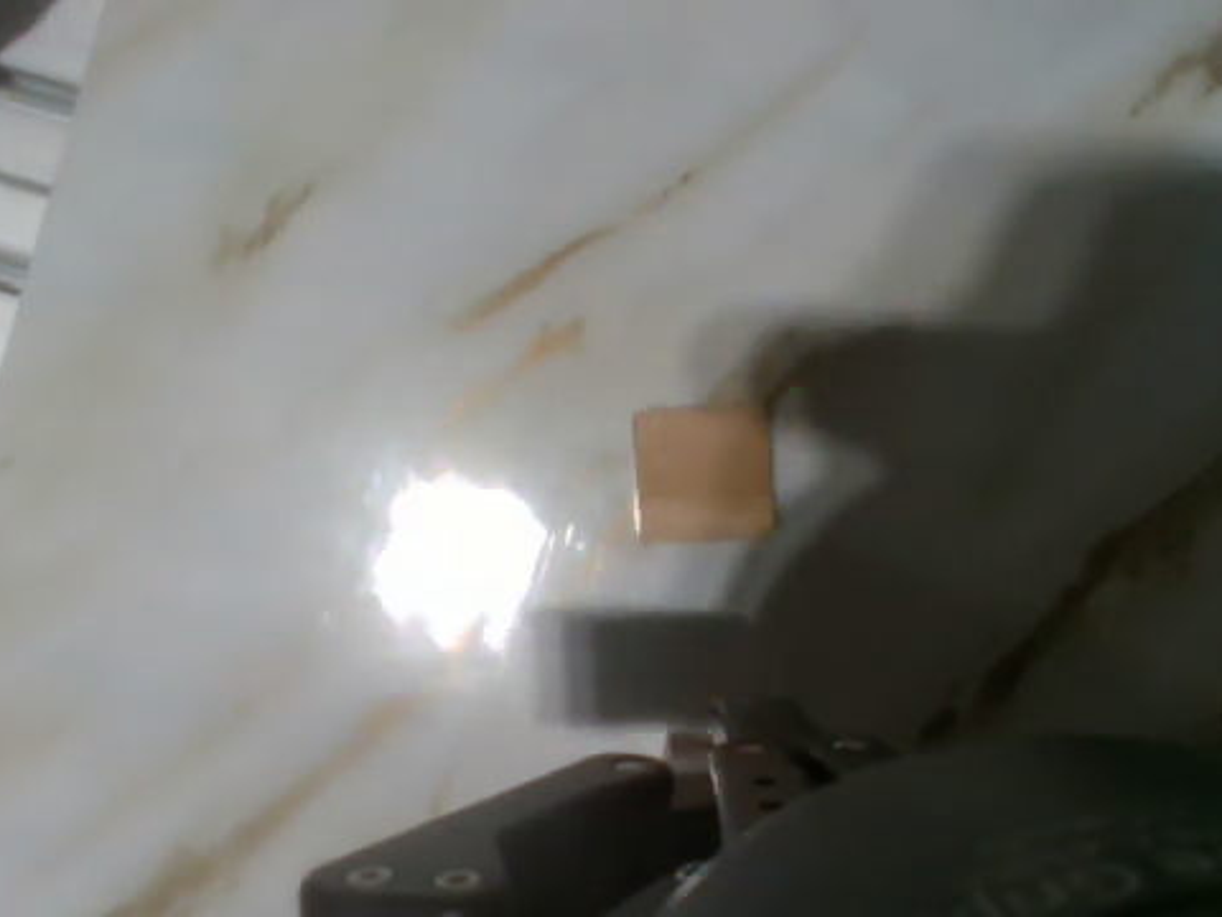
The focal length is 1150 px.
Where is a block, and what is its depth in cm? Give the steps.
Location: (706, 497)
Edge pixels: (701, 409), (707, 541)
Size in the image = sqrt((707 - 701)^2 + (541 - 409)^2) = 132 px
Physical size: about 3.0 cm
Depth = focal length * physical size / size in the image = 1150 * 3.0 / 132 = 26.1 cm
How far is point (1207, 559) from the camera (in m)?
0.281
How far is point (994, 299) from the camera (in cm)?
28.4
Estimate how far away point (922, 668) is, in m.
0.283
